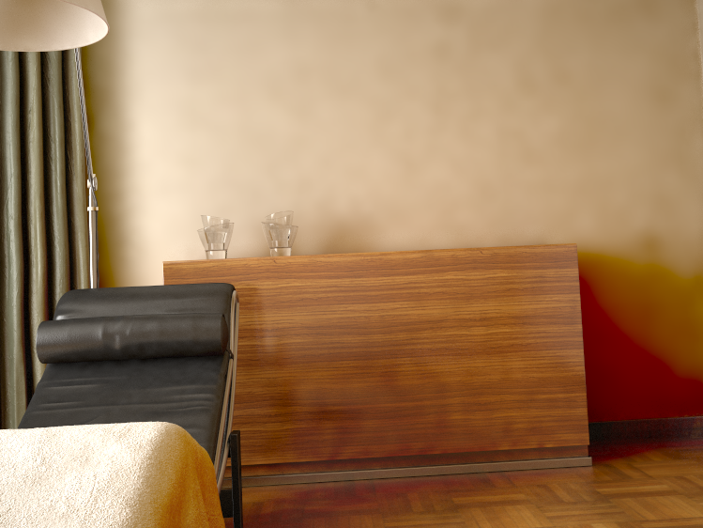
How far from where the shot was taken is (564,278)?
11.0ft

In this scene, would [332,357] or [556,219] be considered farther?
[556,219]

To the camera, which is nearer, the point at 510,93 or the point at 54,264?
the point at 54,264

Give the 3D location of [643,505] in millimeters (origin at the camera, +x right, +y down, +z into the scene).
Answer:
(963, 796, 2747)

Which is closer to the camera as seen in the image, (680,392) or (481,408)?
(481,408)

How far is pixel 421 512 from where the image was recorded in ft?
9.24

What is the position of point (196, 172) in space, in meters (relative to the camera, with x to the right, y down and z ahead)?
(-0.70, -0.42, 3.77)

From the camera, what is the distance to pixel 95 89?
3769 mm

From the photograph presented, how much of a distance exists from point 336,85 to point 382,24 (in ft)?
1.19

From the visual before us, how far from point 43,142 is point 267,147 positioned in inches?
37.5

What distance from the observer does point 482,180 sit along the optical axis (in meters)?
3.80

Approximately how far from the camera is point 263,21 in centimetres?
380

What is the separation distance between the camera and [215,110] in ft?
12.4

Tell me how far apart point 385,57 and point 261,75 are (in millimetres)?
579

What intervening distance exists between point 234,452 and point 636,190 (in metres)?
2.31

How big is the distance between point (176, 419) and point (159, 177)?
5.46 ft

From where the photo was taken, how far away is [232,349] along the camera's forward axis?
2707 mm

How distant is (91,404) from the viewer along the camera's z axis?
2453mm

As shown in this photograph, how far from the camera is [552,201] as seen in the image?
12.5ft

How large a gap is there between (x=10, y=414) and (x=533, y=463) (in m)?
2.07

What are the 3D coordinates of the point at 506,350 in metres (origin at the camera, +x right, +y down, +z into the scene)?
(0.62, 0.35, 3.34)
